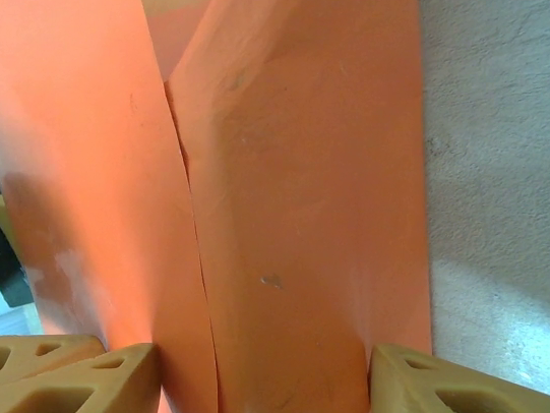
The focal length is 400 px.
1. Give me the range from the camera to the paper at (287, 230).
8 cm.
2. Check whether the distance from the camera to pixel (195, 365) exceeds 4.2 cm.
Yes.
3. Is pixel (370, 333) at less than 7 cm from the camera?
No.
